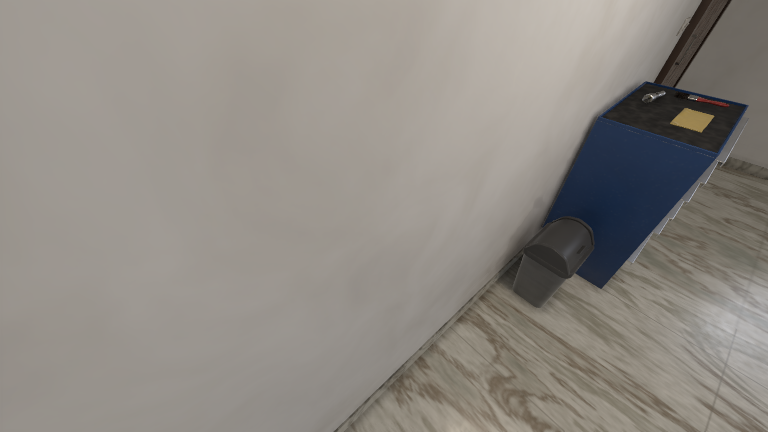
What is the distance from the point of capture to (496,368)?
1.541m

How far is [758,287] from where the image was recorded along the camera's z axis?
186.3cm

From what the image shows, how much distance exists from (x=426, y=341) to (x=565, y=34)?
1.390 meters

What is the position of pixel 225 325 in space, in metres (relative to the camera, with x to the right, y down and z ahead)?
(-0.277, 0.192, 0.526)

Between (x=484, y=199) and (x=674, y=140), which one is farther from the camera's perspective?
(x=674, y=140)

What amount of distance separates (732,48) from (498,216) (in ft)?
9.742

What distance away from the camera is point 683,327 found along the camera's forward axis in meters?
1.685

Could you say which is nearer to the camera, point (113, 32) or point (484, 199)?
point (113, 32)

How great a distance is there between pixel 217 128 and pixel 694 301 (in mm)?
2589

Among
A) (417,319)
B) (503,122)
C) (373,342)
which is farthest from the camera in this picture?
(417,319)

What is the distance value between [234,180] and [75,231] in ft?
0.532

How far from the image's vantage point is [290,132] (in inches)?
16.41

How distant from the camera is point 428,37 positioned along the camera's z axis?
1.627 feet

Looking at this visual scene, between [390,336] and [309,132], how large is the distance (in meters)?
0.920

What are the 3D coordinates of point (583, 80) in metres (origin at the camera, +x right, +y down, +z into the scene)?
(0.734, -0.499, 1.105)

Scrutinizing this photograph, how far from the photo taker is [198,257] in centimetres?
42.2

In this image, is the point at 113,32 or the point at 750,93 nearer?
the point at 113,32

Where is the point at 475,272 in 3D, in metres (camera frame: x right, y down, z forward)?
(0.457, 0.282, 1.500)

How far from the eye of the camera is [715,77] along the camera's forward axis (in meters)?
2.590

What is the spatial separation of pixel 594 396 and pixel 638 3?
1.673 m

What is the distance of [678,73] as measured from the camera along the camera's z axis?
2451mm

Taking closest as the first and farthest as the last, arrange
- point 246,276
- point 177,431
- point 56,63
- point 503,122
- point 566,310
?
point 56,63 → point 246,276 → point 177,431 → point 503,122 → point 566,310

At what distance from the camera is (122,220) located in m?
0.334
